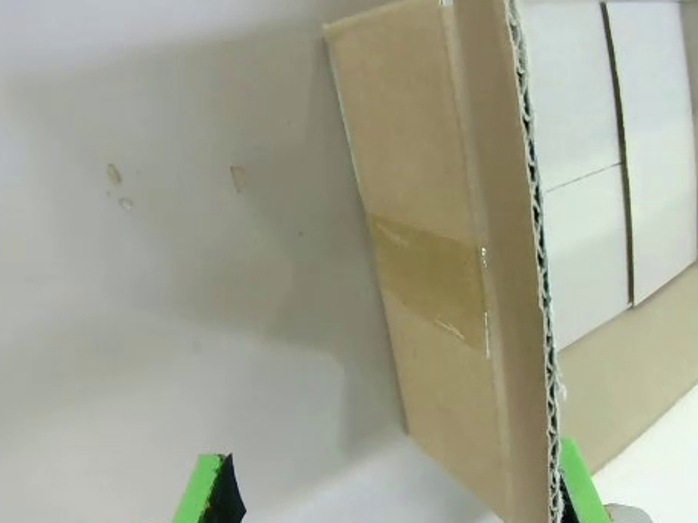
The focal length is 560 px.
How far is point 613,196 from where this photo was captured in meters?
0.381

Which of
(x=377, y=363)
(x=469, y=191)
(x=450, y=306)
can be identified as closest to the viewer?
(x=469, y=191)

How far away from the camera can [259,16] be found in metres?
0.243

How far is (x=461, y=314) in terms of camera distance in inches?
9.06

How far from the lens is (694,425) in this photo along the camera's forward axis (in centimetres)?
30.1

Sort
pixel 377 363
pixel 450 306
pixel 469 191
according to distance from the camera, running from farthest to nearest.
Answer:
pixel 377 363, pixel 450 306, pixel 469 191

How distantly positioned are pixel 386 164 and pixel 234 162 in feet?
0.231

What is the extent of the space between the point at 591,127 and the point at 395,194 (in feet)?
0.628

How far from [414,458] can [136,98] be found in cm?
27.1

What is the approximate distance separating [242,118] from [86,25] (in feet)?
0.280

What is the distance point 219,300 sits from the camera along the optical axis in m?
0.265

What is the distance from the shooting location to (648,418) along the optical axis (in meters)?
0.296

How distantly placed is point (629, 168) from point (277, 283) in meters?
0.282

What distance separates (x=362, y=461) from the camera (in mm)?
327

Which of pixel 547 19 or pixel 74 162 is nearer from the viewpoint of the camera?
pixel 74 162

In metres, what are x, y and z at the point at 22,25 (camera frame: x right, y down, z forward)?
(-0.139, -0.104, 0.195)

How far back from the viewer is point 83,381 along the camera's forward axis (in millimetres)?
240

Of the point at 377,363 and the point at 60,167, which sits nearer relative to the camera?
the point at 60,167

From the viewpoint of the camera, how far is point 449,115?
0.191 m

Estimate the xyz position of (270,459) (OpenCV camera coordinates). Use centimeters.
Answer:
(-4.4, 11.1, 29.7)

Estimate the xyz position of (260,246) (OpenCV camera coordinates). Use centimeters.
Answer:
(-4.3, -0.7, 26.9)

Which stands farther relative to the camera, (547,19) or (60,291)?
(547,19)

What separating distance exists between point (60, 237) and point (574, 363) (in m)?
0.334
